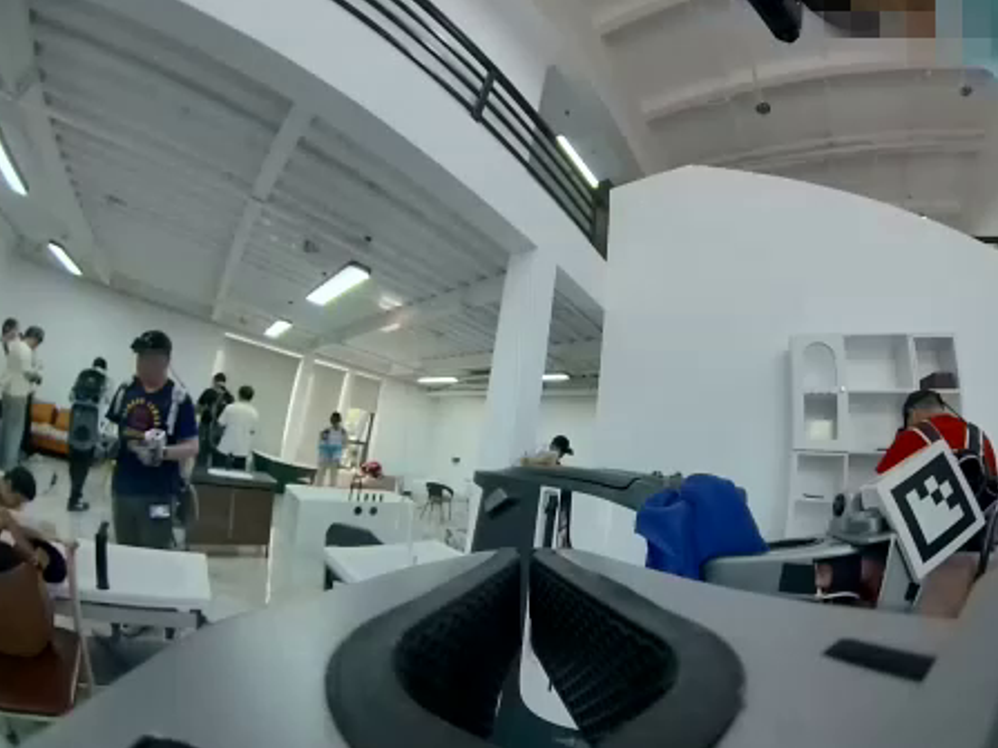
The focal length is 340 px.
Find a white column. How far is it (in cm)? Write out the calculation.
Pixel: (514, 376)
Edge pixels: (493, 354), (546, 362)
Span in the image = sqrt((546 - 493)^2 + (362 - 354)^2) = 54 px
Actual span ≈ 31.5 cm
Depth = focal length * actual span / span in the image = 340 * 31.5 / 54 = 198.3 cm
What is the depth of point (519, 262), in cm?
209.6
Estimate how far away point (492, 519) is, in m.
1.146
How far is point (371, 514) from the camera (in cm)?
351.7
